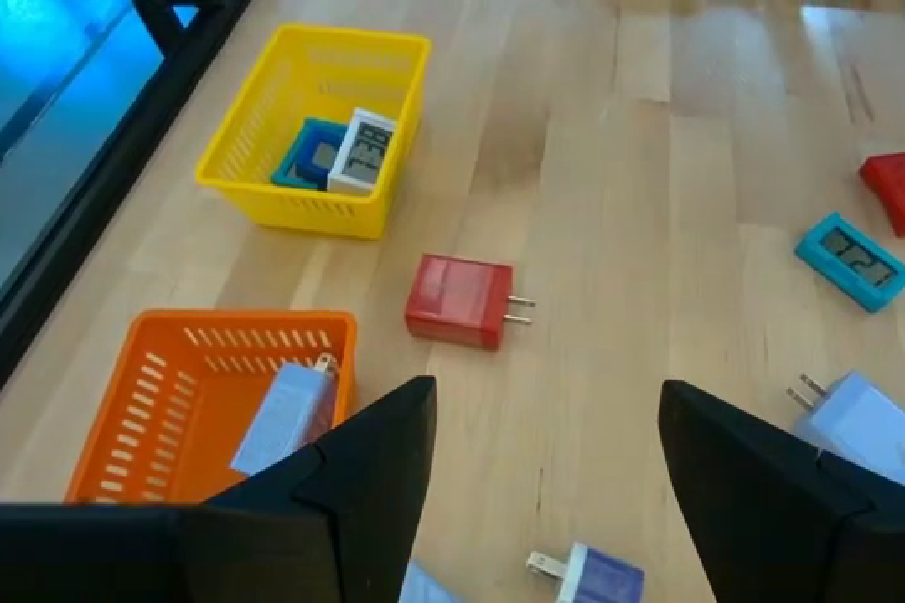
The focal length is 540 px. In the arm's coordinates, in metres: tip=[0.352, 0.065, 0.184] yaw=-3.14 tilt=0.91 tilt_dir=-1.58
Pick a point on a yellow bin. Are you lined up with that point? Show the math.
Yellow bin: pixel (334, 71)
Where the gripper would land, going straight down: (513, 548)
Offset right in the image: about -0.132 m
Offset up in the image: about 0.326 m
Image right, in the arm's axes = (cos(yaw), sin(yaw)) = (cos(-3.14), sin(-3.14)) = (-1.000, -0.002)
Image up, in the arm's axes = (-sin(yaw), cos(yaw)) = (0.002, -1.000)
Move = offset right * image right + offset up * image up = -0.132 * (-1.000, -0.002) + 0.326 * (0.002, -1.000) = (0.133, -0.326) m
Goal = tip + move = (0.352, 0.065) + (0.133, -0.326) = (0.485, -0.261) m
Length of the move = sqrt(0.133^2 + (-0.326)^2) = 0.352 m
Lined up (within 0.02 m)? 0.352 >= 0.02, so no
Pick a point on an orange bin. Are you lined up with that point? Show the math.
Orange bin: pixel (208, 402)
Where the gripper would land, going straight down: (513, 548)
Offset right in the image: about -0.172 m
Offset up in the image: about 0.074 m
Image right, in the arm's axes = (cos(yaw), sin(yaw)) = (cos(-3.14), sin(-3.14)) = (-1.000, -0.002)
Image up, in the arm's axes = (-sin(yaw), cos(yaw)) = (0.002, -1.000)
Move = offset right * image right + offset up * image up = -0.172 * (-1.000, -0.002) + 0.074 * (0.002, -1.000) = (0.172, -0.074) m
Goal = tip + move = (0.352, 0.065) + (0.172, -0.074) = (0.524, -0.009) m
Length of the move = sqrt(0.172^2 + (-0.074)^2) = 0.187 m
Lined up (within 0.02 m)? 0.187 >= 0.02, so no
